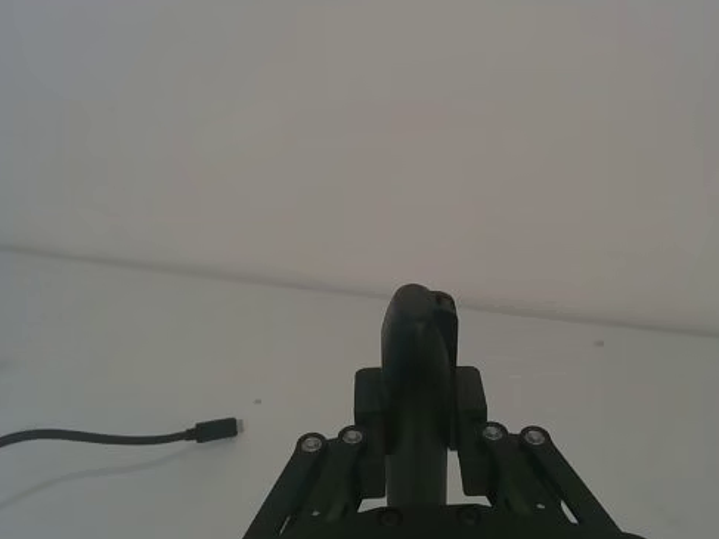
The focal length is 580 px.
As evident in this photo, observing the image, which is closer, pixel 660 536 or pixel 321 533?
pixel 321 533

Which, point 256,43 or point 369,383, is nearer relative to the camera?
point 369,383

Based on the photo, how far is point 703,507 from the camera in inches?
14.96

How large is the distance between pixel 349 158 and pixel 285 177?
6.8cm

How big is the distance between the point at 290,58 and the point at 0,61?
0.293 meters

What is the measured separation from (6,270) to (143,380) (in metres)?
0.260

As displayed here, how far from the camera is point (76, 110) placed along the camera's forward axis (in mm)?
583

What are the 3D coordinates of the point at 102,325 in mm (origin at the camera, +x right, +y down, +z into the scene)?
(-238, 52, 551)

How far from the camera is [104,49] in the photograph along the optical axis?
0.544 meters

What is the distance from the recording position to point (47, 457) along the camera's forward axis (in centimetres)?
42.4

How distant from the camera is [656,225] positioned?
51.1 cm

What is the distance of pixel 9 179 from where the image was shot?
644 mm

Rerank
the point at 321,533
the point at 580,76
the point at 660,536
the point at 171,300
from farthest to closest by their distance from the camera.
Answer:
the point at 171,300 > the point at 580,76 > the point at 660,536 > the point at 321,533

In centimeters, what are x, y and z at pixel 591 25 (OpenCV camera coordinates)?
(18.0, -18.9, 43.9)

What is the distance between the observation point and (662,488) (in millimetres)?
393

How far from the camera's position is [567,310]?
0.575m

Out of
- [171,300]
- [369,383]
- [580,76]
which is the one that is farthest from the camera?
[171,300]

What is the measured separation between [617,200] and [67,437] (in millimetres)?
488

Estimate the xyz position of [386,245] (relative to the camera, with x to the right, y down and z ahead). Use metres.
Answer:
(0.027, -0.024, 0.583)

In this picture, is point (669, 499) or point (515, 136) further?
point (515, 136)

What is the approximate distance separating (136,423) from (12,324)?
195mm

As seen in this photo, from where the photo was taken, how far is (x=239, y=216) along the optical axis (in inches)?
23.74

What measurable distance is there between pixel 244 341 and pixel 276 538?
0.425 metres
